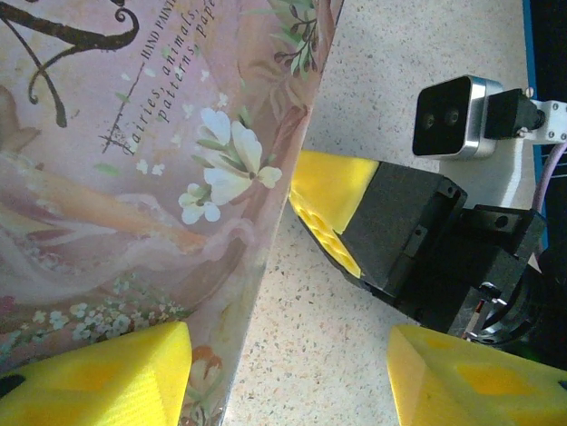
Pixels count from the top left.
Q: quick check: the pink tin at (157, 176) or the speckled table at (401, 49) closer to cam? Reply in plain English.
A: The pink tin, I think.
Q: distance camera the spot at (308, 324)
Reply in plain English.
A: It's 236 mm away.
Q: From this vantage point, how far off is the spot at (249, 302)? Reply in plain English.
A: The spot at (249, 302) sits about 112 mm away.
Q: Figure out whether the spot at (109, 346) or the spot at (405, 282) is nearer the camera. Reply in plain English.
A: Pretty sure it's the spot at (109, 346).
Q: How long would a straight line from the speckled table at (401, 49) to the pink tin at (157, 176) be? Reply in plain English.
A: Around 310 mm.
